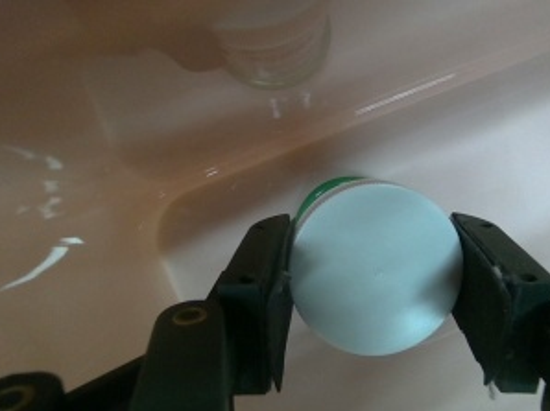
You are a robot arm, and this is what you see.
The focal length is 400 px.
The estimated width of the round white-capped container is 40 millimetres.
